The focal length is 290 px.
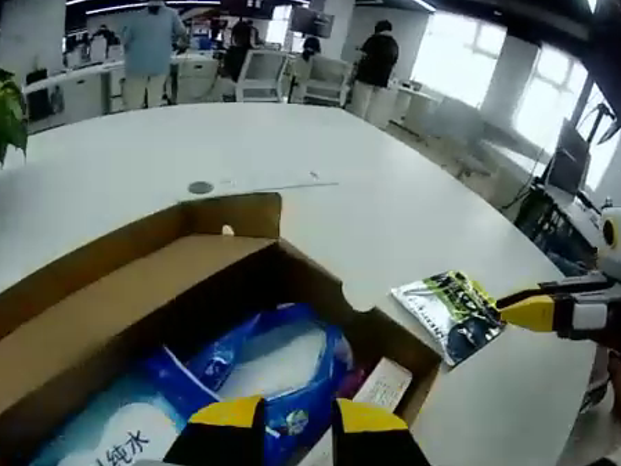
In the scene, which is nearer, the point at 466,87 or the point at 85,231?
the point at 85,231

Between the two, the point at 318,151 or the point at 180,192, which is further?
the point at 318,151

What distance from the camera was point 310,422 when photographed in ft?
0.503

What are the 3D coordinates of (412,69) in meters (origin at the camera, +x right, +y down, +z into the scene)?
(1.732, -2.805, 4.177)

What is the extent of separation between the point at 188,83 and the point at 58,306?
2814 millimetres

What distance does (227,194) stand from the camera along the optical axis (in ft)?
1.416

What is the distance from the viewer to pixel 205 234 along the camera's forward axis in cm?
29.9

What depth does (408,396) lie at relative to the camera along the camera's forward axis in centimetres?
16.5

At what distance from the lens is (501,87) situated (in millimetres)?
3169

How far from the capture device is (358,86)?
301.9 centimetres

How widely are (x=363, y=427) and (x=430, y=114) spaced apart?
4.439 m

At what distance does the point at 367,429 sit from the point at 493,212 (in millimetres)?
749

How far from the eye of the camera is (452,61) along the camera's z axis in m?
3.598

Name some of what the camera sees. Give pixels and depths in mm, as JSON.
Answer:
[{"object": "white table", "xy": [107, 183], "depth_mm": 402}, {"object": "white-labelled pack", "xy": [107, 452], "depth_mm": 104}, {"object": "open cardboard shoe box", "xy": [78, 306], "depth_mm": 180}, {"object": "green-and-black foil pouch", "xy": [452, 309], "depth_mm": 330}]

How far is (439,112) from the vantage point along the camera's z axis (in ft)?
11.877

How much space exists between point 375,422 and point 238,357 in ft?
0.399

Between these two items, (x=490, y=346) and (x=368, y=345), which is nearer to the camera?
(x=368, y=345)

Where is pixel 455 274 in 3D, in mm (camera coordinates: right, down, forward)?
(215, 57, 391)
